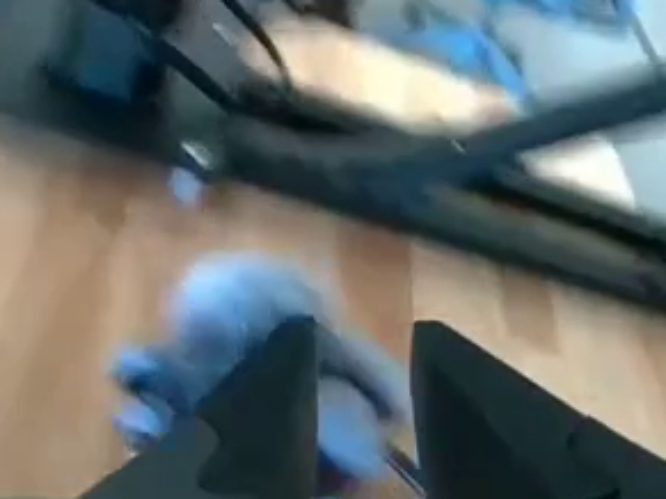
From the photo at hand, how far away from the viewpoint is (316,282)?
0.353 metres

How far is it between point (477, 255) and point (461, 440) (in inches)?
13.26

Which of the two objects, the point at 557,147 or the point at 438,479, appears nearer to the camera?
the point at 438,479

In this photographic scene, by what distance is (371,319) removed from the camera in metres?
0.352

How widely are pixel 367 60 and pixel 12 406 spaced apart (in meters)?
0.320

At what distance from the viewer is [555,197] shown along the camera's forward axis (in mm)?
444

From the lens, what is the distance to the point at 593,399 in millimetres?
377

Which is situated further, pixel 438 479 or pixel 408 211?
pixel 408 211

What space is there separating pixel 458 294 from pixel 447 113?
150mm

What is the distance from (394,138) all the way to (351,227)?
0.168 feet

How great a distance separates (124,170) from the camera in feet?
1.145

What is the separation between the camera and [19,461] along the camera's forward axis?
0.247 m

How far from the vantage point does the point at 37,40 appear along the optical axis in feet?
1.116

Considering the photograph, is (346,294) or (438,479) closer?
(438,479)

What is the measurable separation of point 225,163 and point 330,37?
6.57 inches

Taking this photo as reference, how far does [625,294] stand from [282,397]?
0.399 m

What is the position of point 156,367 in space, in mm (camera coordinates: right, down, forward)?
(-31, 21, 131)

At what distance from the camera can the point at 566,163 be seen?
0.486 m

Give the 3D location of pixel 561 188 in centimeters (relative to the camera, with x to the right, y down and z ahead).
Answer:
(13.9, -3.7, 45.5)

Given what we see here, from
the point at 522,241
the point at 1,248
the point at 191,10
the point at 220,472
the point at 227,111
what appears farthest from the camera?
the point at 522,241

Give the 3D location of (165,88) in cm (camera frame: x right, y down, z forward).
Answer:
(-8.1, -7.8, 35.3)

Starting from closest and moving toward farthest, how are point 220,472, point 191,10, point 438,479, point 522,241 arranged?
point 220,472 → point 438,479 → point 191,10 → point 522,241

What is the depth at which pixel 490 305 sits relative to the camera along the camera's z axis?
0.391 m
